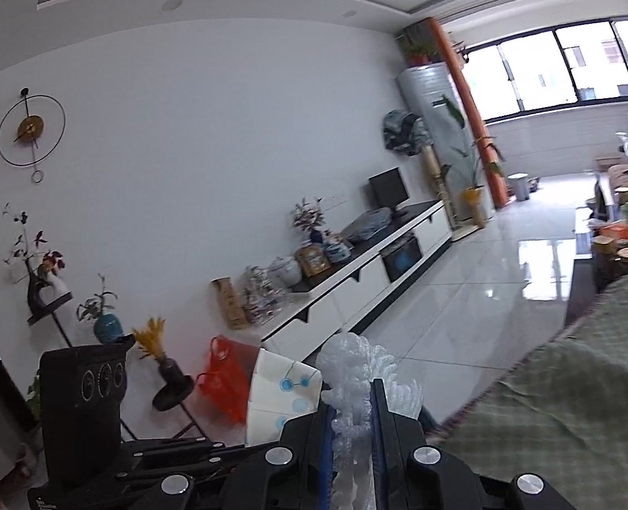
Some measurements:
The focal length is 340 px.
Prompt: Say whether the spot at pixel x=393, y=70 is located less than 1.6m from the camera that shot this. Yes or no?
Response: no

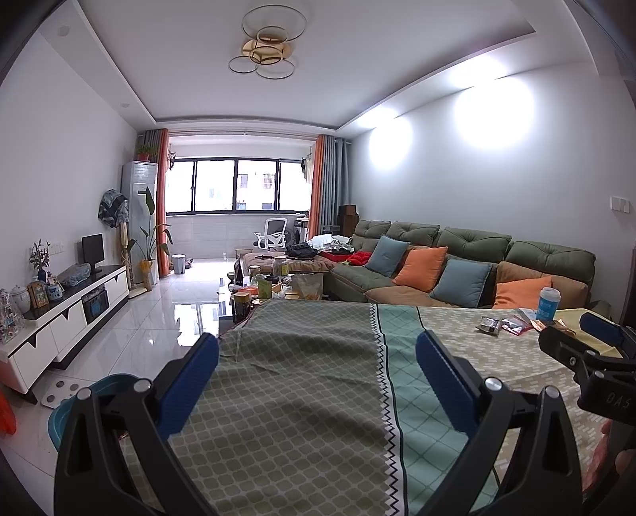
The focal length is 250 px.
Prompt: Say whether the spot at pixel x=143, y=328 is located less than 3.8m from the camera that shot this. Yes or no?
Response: yes

